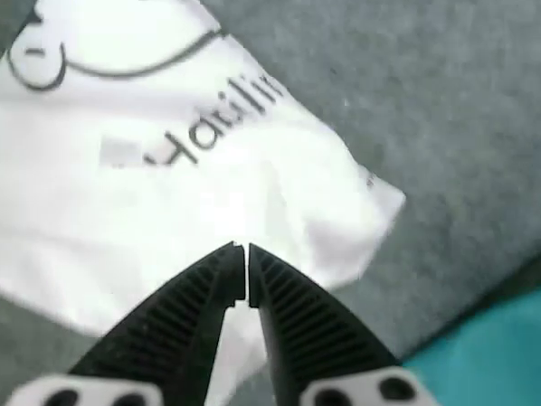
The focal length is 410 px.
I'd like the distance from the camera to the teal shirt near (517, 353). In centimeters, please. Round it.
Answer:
20cm
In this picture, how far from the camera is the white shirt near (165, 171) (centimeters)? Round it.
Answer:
19cm
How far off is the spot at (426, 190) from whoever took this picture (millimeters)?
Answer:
205mm
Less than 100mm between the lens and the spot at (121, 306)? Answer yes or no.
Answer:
no
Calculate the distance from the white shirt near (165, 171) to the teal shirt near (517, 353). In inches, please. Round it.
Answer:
7in
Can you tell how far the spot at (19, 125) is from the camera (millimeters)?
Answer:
181mm
